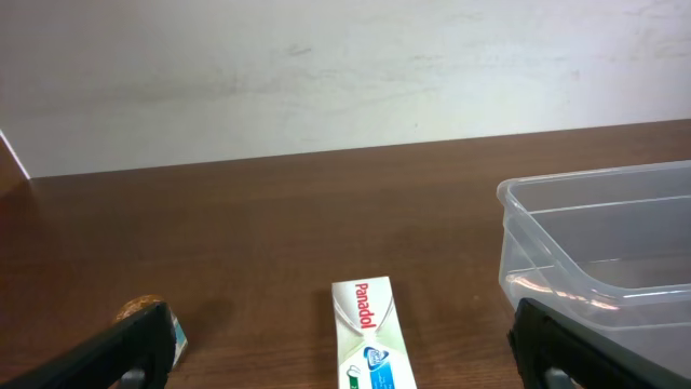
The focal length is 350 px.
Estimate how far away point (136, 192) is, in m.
0.529
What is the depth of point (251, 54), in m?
0.533
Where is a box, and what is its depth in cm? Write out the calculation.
Position in the image: (373, 354)
Endpoints: (337, 336), (401, 332)
Size in pixels = sqrt((401 - 337)**2 + (336 - 332)**2) = 64 px
True size ~ 4.6 cm
Distance = focal length * true size / size in pixels = 350 * 4.6 / 64 = 25.2 cm
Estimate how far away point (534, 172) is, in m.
0.500
